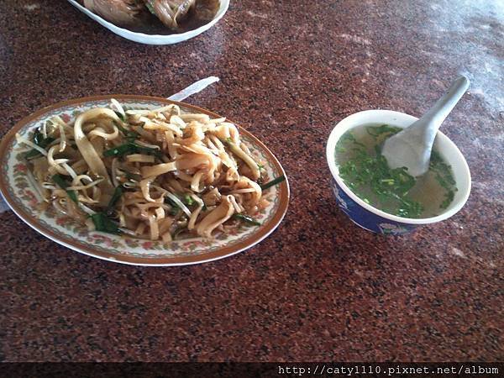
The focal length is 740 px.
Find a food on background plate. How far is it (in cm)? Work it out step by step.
Location: (147, 172)
Edge pixels: (26, 157), (278, 182)
Span in the image = √((278 − 26)² + (182 − 157)²) = 253 px
Real span ≈ 18.5 cm
Depth = focal length × real span / span in the image = 740 × 18.5 / 253 = 54.1 cm
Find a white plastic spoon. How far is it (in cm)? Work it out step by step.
Location: (422, 133)
Edge pixels: (392, 168), (466, 77)
Span in the image = √((466 − 392)² + (168 − 77)²) = 117 px
Real span ≈ 9.2 cm
Depth = focal length × real span / span in the image = 740 × 9.2 / 117 = 58.2 cm
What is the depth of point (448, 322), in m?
0.545
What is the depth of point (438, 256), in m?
0.589
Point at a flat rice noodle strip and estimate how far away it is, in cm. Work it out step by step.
Location: (89, 147)
Edge pixels: (88, 110), (103, 187)
Span in the image = √((103 − 88)² + (187 − 110)²) = 78 px
Real span ≈ 5.7 cm
Depth = focal length × real span / span in the image = 740 × 5.7 / 78 = 54.1 cm
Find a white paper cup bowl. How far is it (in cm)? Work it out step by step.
Location: (376, 214)
Edge pixels: (328, 160), (467, 194)
Span in the image = √((467 − 328)² + (194 − 160)²) = 143 px
Real span ≈ 10.9 cm
Depth = focal length × real span / span in the image = 740 × 10.9 / 143 = 56.4 cm
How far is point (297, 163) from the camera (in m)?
0.632
